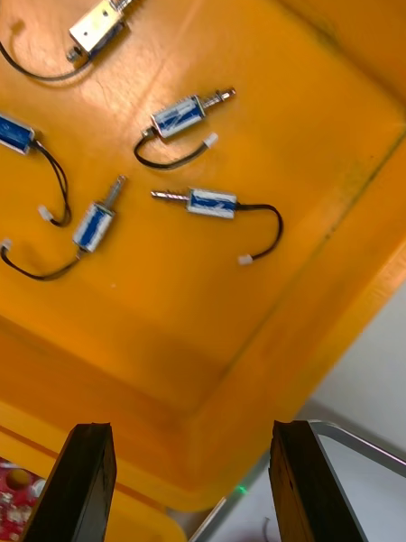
1. Tell me how far into the scene the point at (3, 187) sits, measured from the camera. Use millimetres. A rough figure will do.
approx. 224 mm
2. Is it the point at (206, 57) or the point at (97, 320) that's farther from the camera?
the point at (97, 320)
3. Give me the depth of the point at (54, 237). Use millimetres. A rough figure will do.
approx. 235 mm
4. Is the point at (90, 119) farther from the camera than the point at (350, 421), or is it the other way around?
the point at (350, 421)
5. How far away does the point at (69, 133) sit from the point where this was shot? Use millimetres. A rough figure will do.
approx. 218 mm
